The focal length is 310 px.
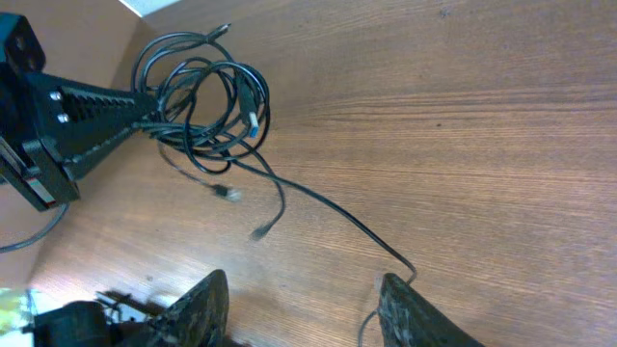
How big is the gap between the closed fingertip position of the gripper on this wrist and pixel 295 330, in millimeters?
317

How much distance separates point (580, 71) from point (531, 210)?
15.2 centimetres

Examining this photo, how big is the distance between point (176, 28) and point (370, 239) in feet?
2.497

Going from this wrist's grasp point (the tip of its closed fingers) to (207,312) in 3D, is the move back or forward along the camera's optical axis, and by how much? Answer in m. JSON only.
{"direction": "back", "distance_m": 0.018}

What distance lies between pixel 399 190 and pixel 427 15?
0.252 metres

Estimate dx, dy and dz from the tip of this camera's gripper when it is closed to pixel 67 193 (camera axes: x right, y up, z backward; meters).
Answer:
(-0.170, 0.020, -0.128)

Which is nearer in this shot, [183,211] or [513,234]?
[513,234]

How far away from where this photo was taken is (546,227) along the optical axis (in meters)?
0.283

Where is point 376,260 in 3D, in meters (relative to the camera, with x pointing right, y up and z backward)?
(0.079, -0.098, -0.351)

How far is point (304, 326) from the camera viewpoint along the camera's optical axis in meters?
0.368

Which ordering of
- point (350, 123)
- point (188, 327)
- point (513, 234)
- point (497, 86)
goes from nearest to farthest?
point (188, 327) → point (513, 234) → point (497, 86) → point (350, 123)

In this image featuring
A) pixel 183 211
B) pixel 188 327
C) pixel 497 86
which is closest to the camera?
pixel 188 327

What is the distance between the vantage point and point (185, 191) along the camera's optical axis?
56.4cm

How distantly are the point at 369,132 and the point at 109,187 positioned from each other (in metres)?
0.614

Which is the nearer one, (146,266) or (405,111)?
(405,111)

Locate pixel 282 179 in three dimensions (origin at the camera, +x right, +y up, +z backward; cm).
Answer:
(-3.3, -1.0, -45.7)

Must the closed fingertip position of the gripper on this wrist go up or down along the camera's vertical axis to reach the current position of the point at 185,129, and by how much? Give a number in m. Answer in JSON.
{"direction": "up", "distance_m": 0.067}

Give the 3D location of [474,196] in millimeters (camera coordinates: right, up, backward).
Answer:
(175, -24, -323)

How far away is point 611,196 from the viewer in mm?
268

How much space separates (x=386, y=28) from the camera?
0.457m

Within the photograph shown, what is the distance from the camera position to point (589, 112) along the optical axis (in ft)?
0.973

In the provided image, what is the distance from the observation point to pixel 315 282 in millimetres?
379

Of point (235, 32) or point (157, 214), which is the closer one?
point (157, 214)

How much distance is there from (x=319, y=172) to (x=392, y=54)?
0.636ft

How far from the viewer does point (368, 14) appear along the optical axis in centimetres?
48.4

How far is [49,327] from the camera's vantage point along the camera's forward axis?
336mm

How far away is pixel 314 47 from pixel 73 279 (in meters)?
0.678
